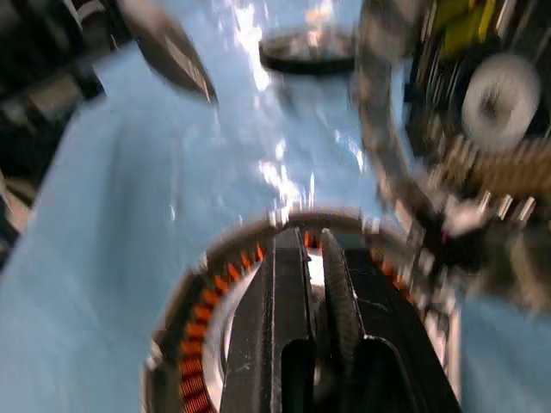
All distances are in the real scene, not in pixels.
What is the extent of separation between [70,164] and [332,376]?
29.0 centimetres

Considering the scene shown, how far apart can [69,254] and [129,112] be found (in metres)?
0.158

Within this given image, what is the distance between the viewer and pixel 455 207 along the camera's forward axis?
8.6cm

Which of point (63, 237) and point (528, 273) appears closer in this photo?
point (528, 273)

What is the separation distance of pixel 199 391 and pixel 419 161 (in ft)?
0.310

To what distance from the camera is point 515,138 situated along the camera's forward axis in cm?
7.0

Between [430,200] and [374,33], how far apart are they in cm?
4.6

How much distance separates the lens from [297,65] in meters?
0.226

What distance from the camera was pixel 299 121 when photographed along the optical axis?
8.92 inches

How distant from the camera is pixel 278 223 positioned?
0.126m

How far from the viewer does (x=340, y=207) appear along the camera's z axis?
170 millimetres

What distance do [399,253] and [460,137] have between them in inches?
1.69

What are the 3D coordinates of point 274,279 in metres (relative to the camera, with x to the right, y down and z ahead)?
(0.000, 0.015, 0.074)

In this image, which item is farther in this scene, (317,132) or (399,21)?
(317,132)

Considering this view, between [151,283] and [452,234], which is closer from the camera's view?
[452,234]

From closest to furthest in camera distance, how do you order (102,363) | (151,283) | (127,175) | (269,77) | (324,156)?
1. (102,363)
2. (151,283)
3. (324,156)
4. (127,175)
5. (269,77)

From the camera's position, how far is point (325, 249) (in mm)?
97

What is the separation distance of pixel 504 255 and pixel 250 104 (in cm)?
21.5

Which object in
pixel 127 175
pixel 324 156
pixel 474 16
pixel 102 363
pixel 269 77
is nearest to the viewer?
pixel 474 16

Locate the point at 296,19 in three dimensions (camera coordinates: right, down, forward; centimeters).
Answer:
(2.4, -19.5, 34.7)

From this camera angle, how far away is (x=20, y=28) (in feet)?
0.406

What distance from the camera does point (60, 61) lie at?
13.5cm

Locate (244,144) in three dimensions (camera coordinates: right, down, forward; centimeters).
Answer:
(-1.9, -4.3, 22.8)
